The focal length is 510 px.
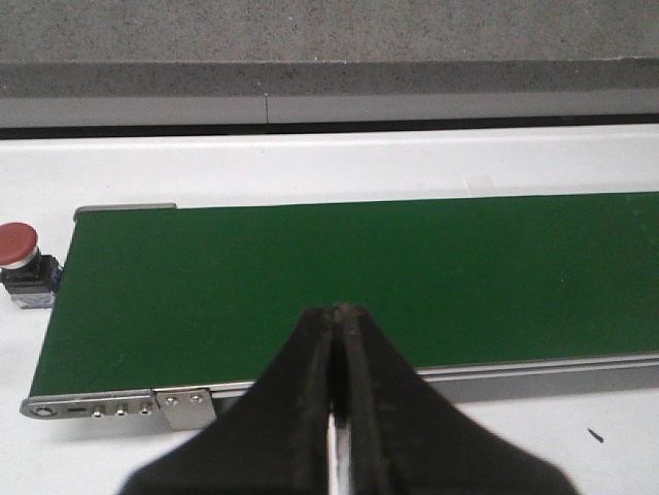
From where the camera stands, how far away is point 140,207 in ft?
1.352

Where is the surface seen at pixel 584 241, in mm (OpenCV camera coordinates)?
(207, 12, 418)

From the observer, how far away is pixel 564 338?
36.0 cm

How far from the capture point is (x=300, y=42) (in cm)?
52.3

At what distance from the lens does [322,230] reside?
410 millimetres

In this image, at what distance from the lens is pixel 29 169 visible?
1.704 ft

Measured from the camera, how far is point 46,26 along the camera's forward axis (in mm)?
513

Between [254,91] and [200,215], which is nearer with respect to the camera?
[200,215]

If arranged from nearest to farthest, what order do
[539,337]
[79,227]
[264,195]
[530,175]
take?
[539,337], [79,227], [264,195], [530,175]

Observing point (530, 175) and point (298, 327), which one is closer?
point (298, 327)

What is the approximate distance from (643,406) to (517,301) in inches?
5.59

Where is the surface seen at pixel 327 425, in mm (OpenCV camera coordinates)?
(0, 26, 68)

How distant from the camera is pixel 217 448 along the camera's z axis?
59 millimetres

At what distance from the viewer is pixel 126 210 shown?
40.9 centimetres

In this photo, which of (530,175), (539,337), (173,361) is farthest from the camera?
(530,175)

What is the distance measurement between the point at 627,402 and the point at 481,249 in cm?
16.7

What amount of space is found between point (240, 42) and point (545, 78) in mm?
324

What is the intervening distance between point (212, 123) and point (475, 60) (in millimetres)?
289

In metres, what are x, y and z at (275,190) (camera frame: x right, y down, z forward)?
(-0.057, -0.038, 0.526)

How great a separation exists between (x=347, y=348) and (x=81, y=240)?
0.355 meters

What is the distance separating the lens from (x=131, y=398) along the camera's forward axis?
317 millimetres

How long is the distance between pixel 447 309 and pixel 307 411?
315 mm

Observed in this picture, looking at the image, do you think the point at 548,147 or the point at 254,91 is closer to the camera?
the point at 254,91
